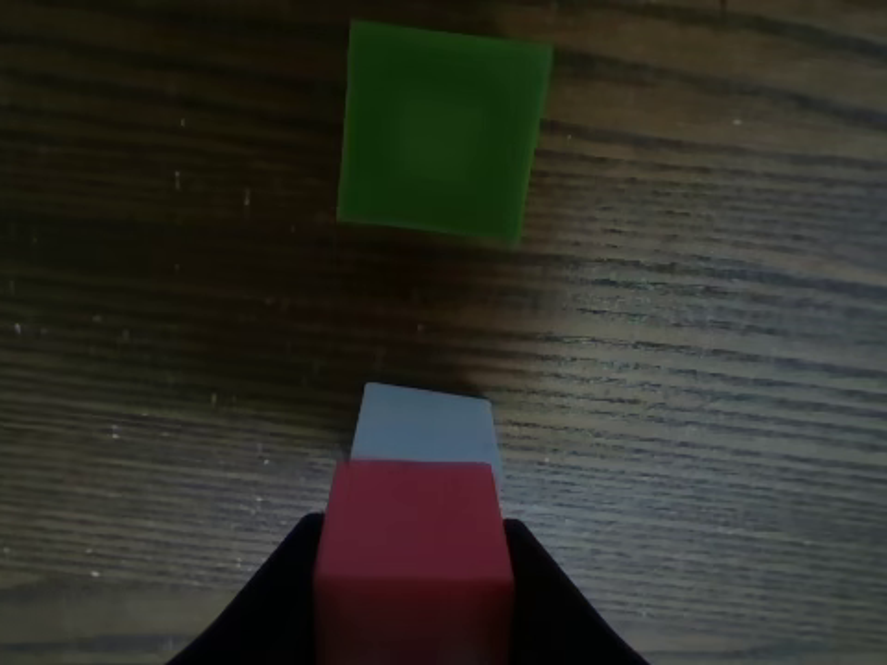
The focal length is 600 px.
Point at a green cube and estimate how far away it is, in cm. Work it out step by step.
Position in the image: (444, 89)
Edges: (347, 120), (534, 144)
Size in pixels = sqrt((534 - 347)^2 + (144 - 120)^2) = 189 px
Physical size: about 2.5 cm
Depth = focal length * physical size / size in pixels = 600 * 2.5 / 189 = 7.9 cm
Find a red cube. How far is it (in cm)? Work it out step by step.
Position in the image: (411, 566)
Edges: (316, 562), (509, 562)
Size in pixels = 509 - 316 = 193 px
Physical size: about 2.5 cm
Depth = focal length * physical size / size in pixels = 600 * 2.5 / 193 = 7.8 cm
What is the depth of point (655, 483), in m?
0.129
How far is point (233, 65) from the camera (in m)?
0.102
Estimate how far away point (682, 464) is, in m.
0.127
